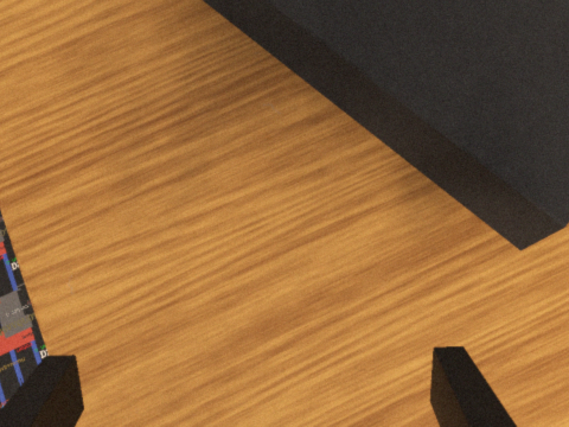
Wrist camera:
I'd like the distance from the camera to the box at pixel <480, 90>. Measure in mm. 177 mm
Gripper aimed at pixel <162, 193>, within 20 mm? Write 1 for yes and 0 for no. 0
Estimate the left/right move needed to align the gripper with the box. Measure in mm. right 69 mm
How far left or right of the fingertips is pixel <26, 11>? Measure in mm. left 102 mm
